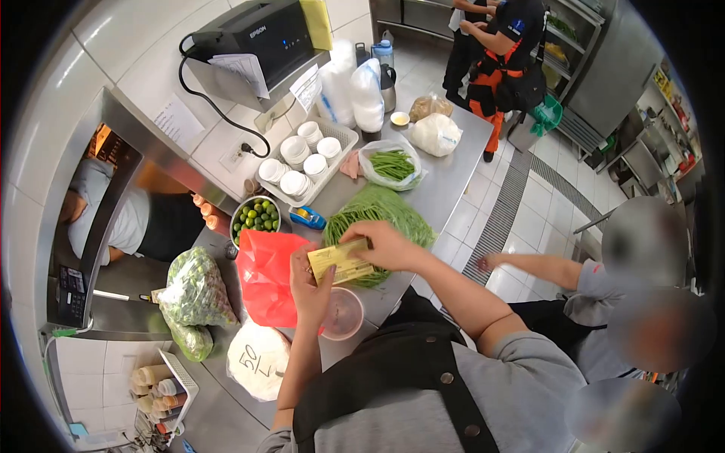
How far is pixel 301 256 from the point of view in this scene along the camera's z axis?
0.401 meters

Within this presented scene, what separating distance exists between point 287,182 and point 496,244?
154.2 cm

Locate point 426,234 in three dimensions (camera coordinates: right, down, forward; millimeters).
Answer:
(194, 6, 633)

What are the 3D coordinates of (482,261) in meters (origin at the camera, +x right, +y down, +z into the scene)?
(0.455, 0.105, 0.759)

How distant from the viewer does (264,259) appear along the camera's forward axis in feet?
1.601

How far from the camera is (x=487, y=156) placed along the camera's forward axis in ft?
5.575

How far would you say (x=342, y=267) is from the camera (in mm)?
433

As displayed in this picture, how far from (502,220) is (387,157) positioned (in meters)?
1.399

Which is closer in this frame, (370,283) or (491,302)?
(491,302)

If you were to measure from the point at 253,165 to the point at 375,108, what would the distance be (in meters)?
0.427

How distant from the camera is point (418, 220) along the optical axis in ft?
2.059

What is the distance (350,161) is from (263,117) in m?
0.322

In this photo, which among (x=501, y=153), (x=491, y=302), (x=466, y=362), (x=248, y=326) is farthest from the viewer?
(x=501, y=153)

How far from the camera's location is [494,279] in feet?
4.739

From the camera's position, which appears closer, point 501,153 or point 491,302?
point 491,302

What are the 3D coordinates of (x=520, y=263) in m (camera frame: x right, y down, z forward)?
(0.464, 0.087, 0.539)

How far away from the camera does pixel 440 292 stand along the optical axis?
0.375 m

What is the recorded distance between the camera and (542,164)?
1686 mm

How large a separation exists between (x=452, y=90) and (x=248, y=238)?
230.1 centimetres

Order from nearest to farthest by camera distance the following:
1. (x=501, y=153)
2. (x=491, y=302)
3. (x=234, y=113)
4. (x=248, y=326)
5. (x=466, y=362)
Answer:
1. (x=466, y=362)
2. (x=491, y=302)
3. (x=234, y=113)
4. (x=248, y=326)
5. (x=501, y=153)

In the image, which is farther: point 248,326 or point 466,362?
point 248,326

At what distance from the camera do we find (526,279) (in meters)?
1.354

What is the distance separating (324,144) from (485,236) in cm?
141.3
